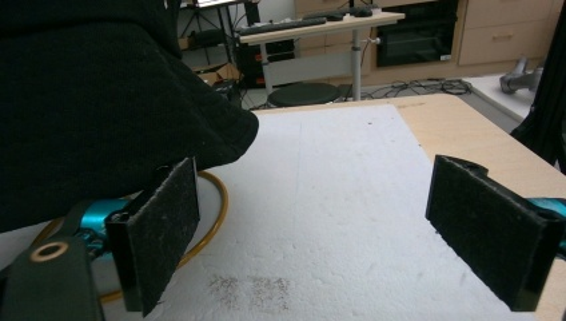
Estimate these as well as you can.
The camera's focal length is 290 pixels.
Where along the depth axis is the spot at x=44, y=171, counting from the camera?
About 5.7 inches.
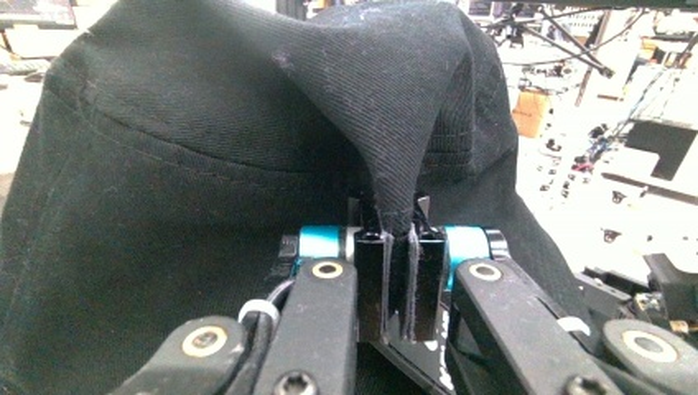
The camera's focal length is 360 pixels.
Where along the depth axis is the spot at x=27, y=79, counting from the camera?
About 49.4 inches.
